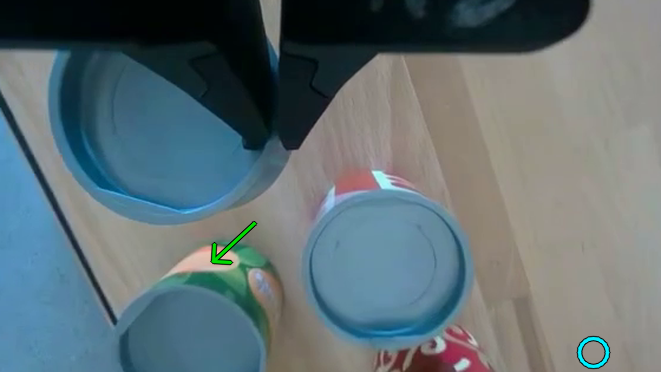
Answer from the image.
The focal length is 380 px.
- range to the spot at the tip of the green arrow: 7 inches
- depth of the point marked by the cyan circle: 10 inches
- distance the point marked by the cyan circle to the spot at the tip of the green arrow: 10 inches
